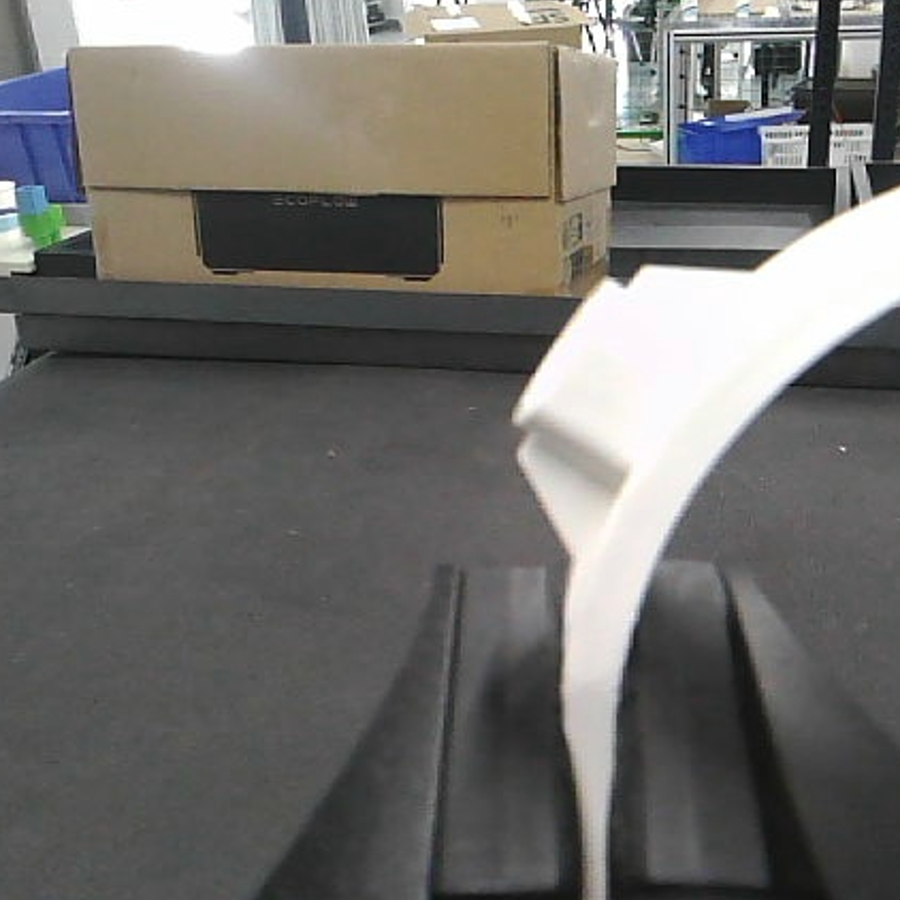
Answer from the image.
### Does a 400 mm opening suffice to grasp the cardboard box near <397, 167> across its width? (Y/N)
Y

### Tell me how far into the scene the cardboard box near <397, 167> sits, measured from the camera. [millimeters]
Somewhere near 939 mm.

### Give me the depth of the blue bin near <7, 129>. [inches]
I'd say 62.6 in.

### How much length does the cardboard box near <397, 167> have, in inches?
Roughly 19.7 in at its longest.

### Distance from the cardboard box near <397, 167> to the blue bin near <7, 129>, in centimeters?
~97.1 cm

